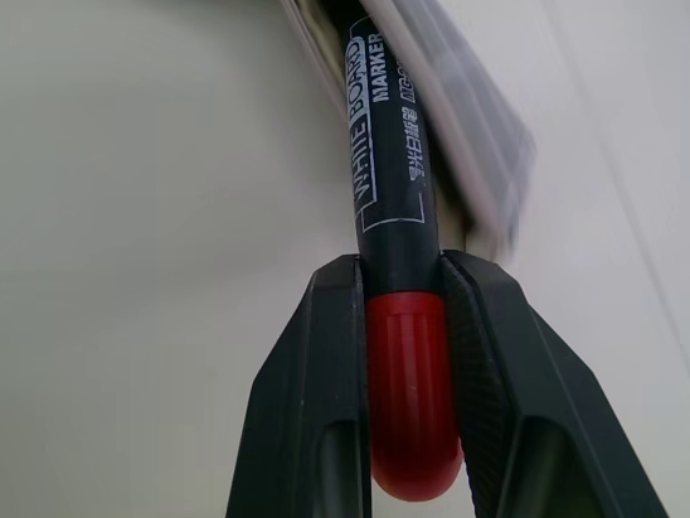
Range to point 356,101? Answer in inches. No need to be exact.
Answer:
4
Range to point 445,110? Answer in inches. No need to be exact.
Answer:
4
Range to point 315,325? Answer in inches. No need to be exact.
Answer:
3
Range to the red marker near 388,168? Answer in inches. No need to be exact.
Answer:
4
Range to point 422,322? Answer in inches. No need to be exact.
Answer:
3
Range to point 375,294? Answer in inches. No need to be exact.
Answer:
4
